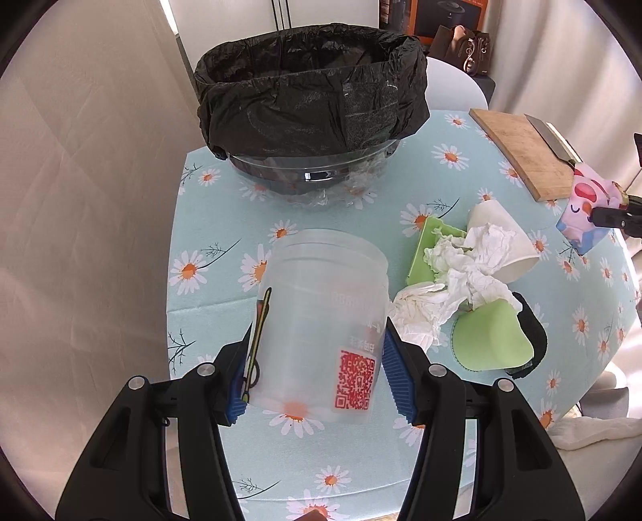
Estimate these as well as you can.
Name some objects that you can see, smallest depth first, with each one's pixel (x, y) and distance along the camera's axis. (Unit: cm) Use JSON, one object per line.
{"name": "green plastic cup", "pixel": [490, 336], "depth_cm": 16.0}
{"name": "trash bin with black bag", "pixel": [312, 114], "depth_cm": 16.2}
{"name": "white paper cup", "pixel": [523, 256], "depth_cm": 18.2}
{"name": "crumpled white tissue", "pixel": [464, 268], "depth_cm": 21.1}
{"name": "green plastic container", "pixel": [420, 271], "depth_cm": 24.0}
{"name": "white chair", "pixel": [449, 87], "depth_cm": 43.9}

